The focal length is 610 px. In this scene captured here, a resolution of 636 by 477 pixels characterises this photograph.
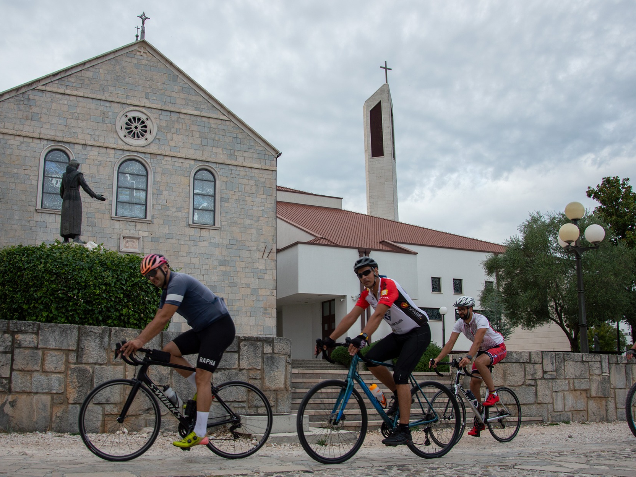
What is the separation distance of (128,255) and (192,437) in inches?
187

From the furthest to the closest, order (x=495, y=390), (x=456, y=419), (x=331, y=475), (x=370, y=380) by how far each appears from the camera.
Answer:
(x=370, y=380)
(x=495, y=390)
(x=456, y=419)
(x=331, y=475)

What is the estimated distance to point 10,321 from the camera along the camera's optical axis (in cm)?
644

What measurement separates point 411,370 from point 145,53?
1837 centimetres

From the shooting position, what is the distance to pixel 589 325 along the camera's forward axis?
28.9 metres

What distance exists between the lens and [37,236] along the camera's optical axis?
18.4m

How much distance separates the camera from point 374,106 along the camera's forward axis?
47726 millimetres

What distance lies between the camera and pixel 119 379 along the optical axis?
484 cm

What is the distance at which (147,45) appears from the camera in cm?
2093

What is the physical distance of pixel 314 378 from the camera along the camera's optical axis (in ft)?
40.0

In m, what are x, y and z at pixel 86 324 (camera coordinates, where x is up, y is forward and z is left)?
(-1.17, 8.17, 3.14)

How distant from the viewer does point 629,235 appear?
31070 millimetres

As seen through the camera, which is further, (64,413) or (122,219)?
(122,219)

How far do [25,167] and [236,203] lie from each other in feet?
22.5

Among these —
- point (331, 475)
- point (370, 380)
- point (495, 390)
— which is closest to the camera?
point (331, 475)

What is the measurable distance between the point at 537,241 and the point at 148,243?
18.4 m

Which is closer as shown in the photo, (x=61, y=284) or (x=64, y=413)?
(x=64, y=413)

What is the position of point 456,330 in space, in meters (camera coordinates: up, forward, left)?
(-1.11, 7.55, -1.68)

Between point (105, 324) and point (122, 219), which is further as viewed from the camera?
point (122, 219)

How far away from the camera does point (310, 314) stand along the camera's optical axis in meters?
30.7

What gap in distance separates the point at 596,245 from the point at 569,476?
933cm

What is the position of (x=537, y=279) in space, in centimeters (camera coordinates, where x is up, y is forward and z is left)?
(-188, 2869, -1004)

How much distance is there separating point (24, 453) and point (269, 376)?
3139 millimetres
